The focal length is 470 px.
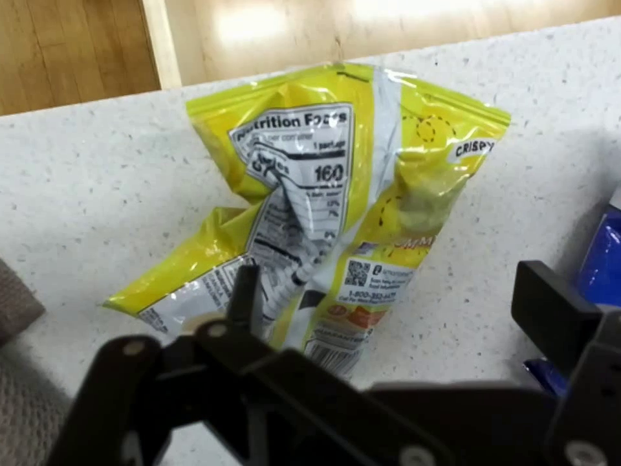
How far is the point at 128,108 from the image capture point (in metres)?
0.22

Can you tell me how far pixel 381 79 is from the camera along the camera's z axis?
17.3 cm

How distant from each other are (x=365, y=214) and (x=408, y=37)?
22.9cm

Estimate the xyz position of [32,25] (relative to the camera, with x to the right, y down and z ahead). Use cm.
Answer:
(-59.7, -44.5, 100.2)

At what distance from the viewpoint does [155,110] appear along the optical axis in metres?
0.22

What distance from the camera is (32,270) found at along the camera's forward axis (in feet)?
0.77

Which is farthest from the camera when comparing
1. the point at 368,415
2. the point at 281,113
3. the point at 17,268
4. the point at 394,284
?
the point at 17,268

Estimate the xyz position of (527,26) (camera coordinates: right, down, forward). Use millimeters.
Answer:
(158, -151, 352)

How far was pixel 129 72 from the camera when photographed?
3.372 ft

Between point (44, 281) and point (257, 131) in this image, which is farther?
point (44, 281)

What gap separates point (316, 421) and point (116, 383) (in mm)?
43

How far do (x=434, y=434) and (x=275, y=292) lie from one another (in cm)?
10.5

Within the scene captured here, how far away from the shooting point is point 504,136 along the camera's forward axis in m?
0.23

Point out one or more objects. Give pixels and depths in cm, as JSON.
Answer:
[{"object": "crumpled yellow bag", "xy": [321, 200], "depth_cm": 16.7}]

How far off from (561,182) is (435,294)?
0.275 ft

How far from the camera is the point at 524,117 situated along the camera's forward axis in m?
0.23

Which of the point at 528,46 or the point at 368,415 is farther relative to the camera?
the point at 528,46

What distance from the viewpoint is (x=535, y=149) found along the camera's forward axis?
0.23 m
